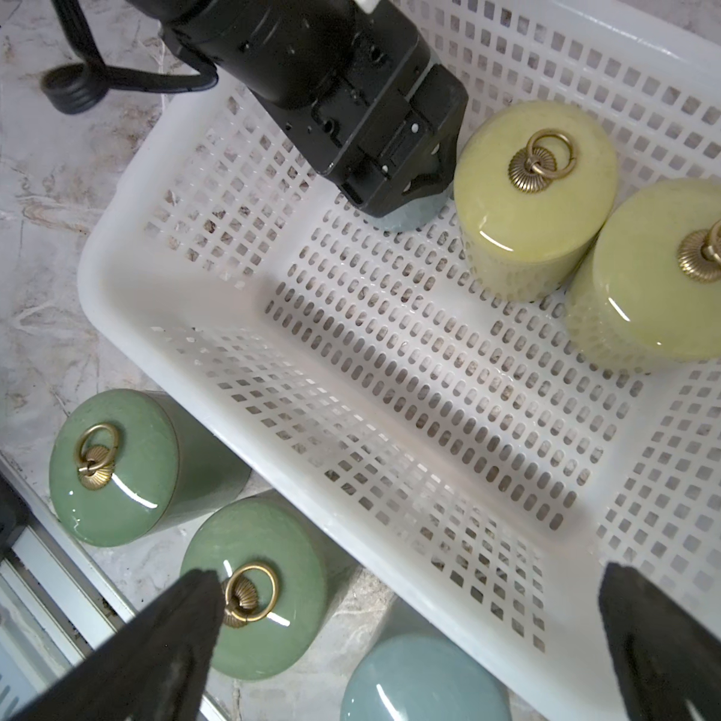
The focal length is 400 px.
Scanning sideways across the image, starting from which edge, right or left, would the canister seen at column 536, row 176 turn up later?
Left.
Does a leftward nudge carry the canister away from the centre or toward the centre of the image?
Toward the centre.
